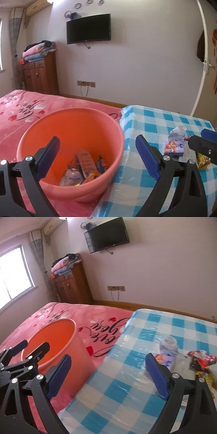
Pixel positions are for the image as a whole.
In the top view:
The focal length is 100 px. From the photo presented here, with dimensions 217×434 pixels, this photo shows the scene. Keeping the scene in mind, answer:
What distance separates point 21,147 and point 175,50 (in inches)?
65.50

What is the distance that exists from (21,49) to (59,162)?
109.43 inches

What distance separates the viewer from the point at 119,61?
135.9 centimetres

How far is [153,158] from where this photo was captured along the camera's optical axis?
75 millimetres

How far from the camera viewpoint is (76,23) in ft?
3.649

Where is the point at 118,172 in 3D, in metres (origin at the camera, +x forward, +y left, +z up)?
(0.240, -0.031, -0.173)

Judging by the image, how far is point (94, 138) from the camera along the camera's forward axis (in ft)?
0.934

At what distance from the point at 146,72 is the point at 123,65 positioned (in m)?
0.350

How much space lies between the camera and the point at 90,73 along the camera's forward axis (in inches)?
62.49

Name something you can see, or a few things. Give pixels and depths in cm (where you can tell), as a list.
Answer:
- white door (207, 66)
- yellow tissue pack (91, 175): 23.0 cm
- yellow wrapper (203, 161)
- orange bucket (69, 117): 26.5 cm
- wall TV (88, 28): 112.6 cm
- white Magicday pouch (72, 178): 22.1 cm

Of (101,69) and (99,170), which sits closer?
(99,170)

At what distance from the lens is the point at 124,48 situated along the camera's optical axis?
1.242 meters

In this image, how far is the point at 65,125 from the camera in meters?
0.265

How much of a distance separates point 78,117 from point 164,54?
1421 mm

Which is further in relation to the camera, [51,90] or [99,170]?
[51,90]

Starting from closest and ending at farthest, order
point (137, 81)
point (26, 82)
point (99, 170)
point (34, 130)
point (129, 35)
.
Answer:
point (34, 130)
point (99, 170)
point (129, 35)
point (137, 81)
point (26, 82)

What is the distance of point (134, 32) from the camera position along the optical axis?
1084 millimetres

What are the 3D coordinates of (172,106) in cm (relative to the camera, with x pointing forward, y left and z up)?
(142.1, -103.8, 3.9)
